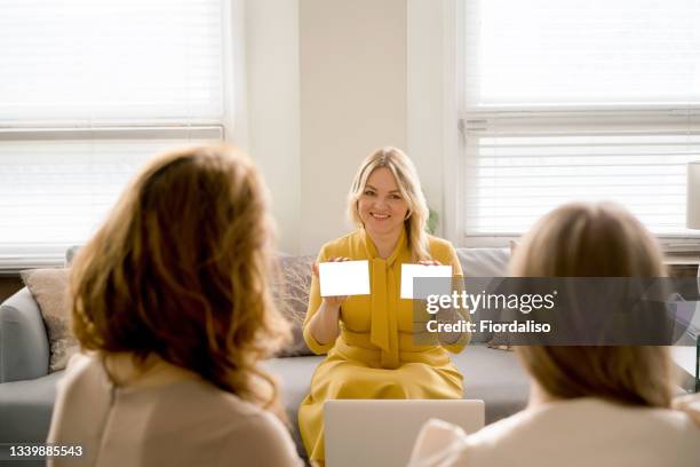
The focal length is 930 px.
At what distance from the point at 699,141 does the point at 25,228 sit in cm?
340

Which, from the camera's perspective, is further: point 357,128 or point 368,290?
point 357,128

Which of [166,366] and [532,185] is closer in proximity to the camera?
[166,366]

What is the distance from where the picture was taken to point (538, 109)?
4.62 meters

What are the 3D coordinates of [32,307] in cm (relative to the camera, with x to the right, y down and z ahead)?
(-128, 30, 377)

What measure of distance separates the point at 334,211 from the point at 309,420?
1450 millimetres

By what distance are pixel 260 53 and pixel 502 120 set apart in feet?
4.08

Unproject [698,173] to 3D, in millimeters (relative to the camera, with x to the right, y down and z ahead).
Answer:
(1528, -263, 4102)

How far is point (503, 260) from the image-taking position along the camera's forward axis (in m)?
4.16

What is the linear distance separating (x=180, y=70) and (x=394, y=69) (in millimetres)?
1071

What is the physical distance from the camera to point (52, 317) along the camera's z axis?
12.5 feet

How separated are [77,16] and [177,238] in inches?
146

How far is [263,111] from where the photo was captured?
4.63 metres

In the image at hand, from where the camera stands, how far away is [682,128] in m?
4.66

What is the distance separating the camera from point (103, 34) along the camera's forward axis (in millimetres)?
4574

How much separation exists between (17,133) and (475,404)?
10.3 ft

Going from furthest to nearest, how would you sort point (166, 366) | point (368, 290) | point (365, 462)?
point (368, 290) > point (365, 462) > point (166, 366)

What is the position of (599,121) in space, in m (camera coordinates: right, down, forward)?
(1.24, -0.55, 4.64)

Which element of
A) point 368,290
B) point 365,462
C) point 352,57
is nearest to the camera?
point 365,462

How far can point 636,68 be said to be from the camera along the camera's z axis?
4582 mm

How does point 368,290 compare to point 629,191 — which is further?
point 629,191

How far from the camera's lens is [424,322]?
3336 millimetres

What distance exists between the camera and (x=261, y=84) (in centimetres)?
462
